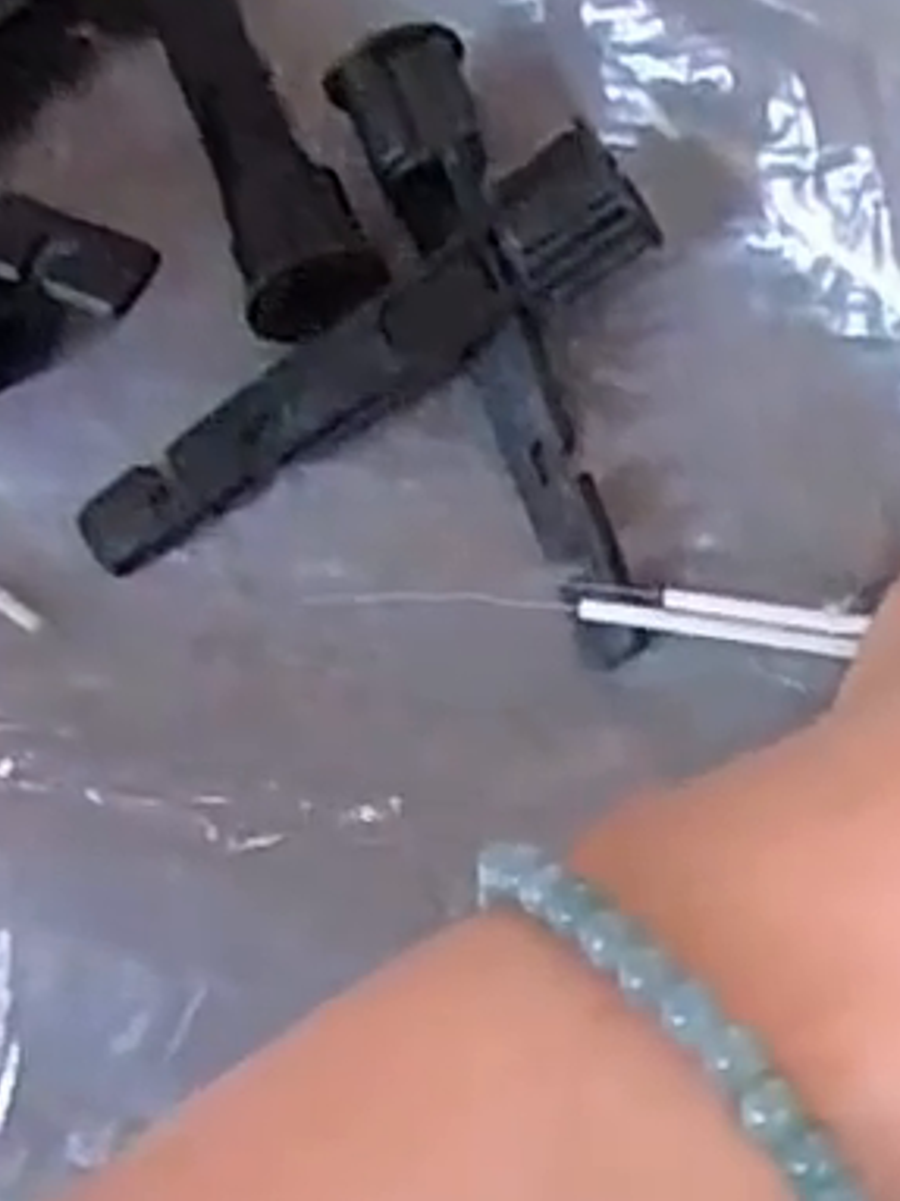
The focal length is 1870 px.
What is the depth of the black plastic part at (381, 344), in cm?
24.2
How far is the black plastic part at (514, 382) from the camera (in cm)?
23.9
